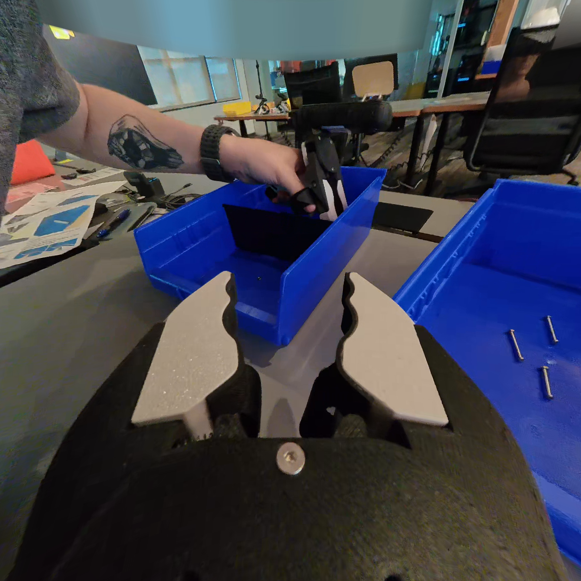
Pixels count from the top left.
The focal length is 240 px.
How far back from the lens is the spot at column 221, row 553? Approximately 3.8 centimetres.
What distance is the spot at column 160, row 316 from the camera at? Approximately 31.8 centimetres.
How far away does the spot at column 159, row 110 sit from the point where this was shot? Approximately 443.6 centimetres.
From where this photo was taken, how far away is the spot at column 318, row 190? Approximately 30.7 centimetres.
